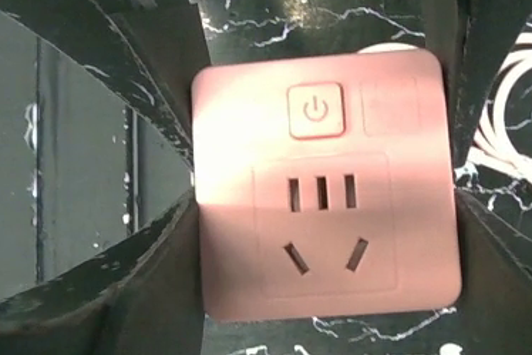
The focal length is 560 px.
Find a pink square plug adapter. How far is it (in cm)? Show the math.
Position in the image: (326, 188)
Opposite edges: (314, 58), (334, 314)
Apparent span = √((334 − 314)² + (314 − 58)²) = 257 px
Actual span ≈ 5.8 cm
Distance = focal length × actual span / apparent span = 560 × 5.8 / 257 = 12.6 cm
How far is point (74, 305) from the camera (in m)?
0.074
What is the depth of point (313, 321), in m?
0.389
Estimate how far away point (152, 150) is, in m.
0.390
